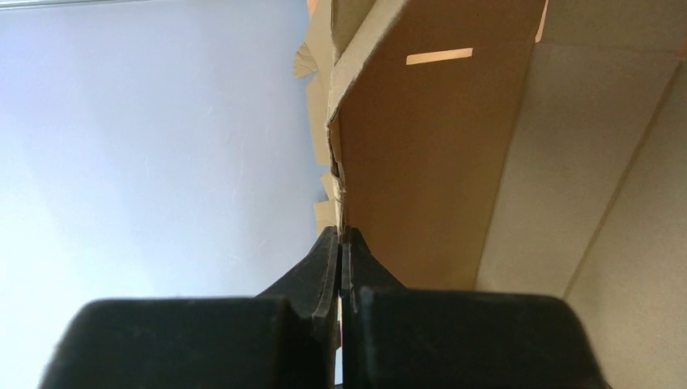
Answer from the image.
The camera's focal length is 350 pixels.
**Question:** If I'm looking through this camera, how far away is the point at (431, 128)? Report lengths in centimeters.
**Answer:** Its depth is about 17.1 centimeters.

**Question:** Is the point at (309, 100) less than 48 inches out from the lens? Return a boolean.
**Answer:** True

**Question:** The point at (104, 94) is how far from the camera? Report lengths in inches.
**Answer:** About 23.7 inches.

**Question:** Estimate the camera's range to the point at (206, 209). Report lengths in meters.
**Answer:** That's 0.690 meters.

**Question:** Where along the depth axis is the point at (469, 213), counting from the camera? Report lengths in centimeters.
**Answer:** 20.4 centimeters, roughly.

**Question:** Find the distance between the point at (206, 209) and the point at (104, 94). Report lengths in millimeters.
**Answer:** 268 millimeters or so.

